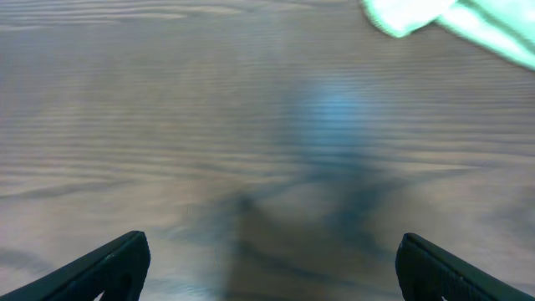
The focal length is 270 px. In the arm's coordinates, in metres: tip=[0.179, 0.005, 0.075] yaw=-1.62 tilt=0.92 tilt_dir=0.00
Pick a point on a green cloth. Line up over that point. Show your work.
Green cloth: at (493, 22)
Where the gripper would land: (277, 264)
Offset right in the image ≈ 0.190 m
Offset up in the image ≈ 0.193 m
Image right, in the arm's axes = (cos(yaw), sin(yaw)) = (cos(-1.62), sin(-1.62)) = (-0.049, -0.999)
Image up, in the arm's axes = (-sin(yaw), cos(yaw)) = (0.999, -0.049)
Move = offset right * image right + offset up * image up = 0.190 * (-0.049, -0.999) + 0.193 * (0.999, -0.049) = (0.183, -0.199) m
New position = tip + move = (0.179, 0.005) + (0.183, -0.199) = (0.362, -0.194) m
Length of the move = sqrt(0.183^2 + (-0.199)^2) = 0.270 m
Lined up to begin with (within 0.02 m)? 0.270 >= 0.02, so no
